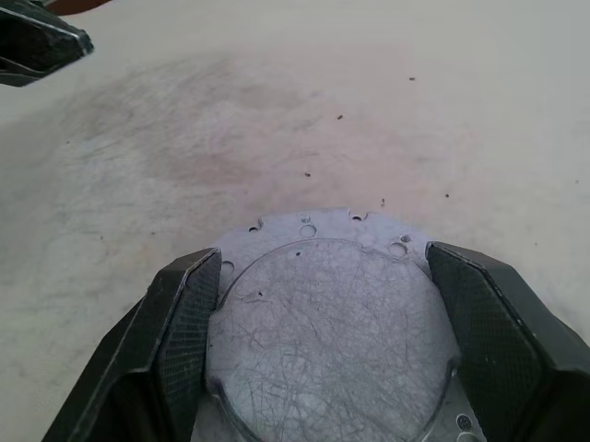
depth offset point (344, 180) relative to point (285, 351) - 6.6 centimeters
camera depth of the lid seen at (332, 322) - 8.8 centimeters
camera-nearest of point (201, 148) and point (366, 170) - point (366, 170)
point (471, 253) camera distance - 8.8 centimeters
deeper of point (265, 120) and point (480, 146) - point (265, 120)
